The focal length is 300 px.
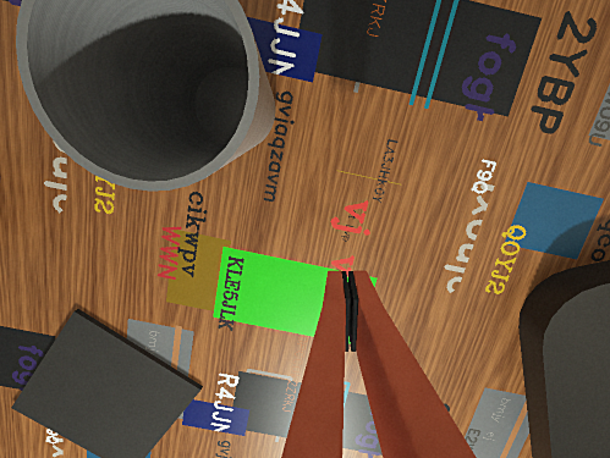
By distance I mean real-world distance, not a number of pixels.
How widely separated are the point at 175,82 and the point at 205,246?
0.094 m

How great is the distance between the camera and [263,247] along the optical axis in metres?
0.191

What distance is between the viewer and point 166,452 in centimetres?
24.3

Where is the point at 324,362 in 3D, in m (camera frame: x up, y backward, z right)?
(-0.032, -0.073, 0.005)

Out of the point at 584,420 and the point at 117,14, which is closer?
the point at 117,14

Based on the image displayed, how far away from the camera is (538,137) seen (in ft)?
0.529

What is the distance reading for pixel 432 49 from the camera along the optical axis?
0.153 metres

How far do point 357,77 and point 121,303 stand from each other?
20.6 cm

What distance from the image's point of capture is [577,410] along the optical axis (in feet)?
0.676

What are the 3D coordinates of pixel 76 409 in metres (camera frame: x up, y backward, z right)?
(-0.129, -0.232, -0.163)

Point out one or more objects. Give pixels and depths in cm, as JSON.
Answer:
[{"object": "tile", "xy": [105, 392], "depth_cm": 22.6}, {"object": "cup", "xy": [141, 60], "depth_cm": 12.2}]

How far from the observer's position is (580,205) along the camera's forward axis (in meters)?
0.170

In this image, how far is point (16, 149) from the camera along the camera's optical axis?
0.185m

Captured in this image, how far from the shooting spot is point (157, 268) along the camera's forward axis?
200mm

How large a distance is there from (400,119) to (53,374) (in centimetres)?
28.7

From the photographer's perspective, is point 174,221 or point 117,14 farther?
point 174,221

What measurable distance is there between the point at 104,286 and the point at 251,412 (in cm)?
13.5
